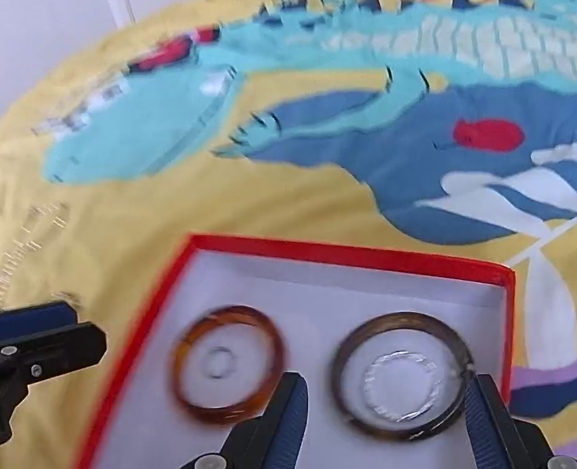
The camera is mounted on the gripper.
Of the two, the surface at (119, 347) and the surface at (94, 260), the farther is the surface at (94, 260).
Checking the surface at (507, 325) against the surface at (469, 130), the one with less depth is the surface at (507, 325).
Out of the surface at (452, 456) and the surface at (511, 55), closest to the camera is the surface at (452, 456).
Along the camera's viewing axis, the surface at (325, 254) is 24 centimetres out.
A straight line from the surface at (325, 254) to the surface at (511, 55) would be 36 centimetres long.
